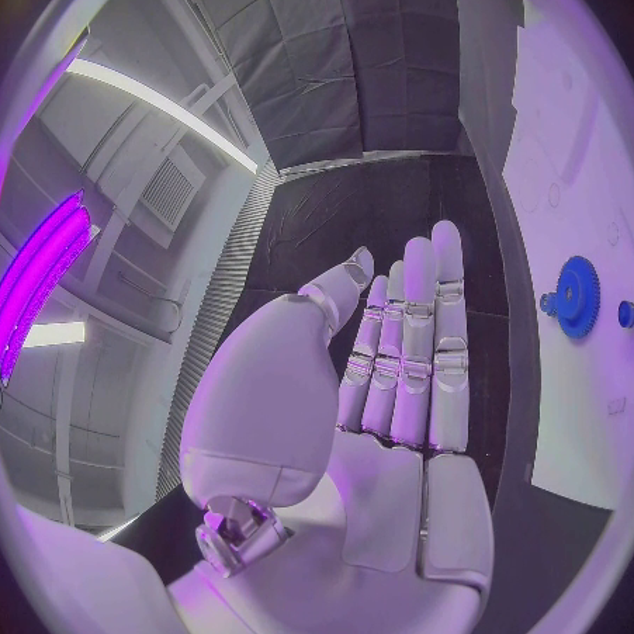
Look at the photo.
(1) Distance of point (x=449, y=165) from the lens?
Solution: Approx. 0.742 meters.
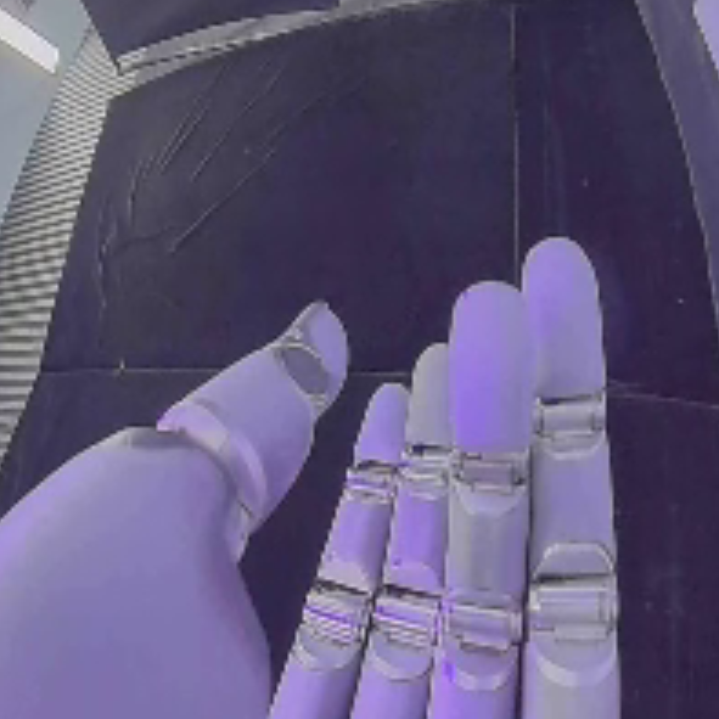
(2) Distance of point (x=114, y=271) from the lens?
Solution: Approx. 1.042 meters.
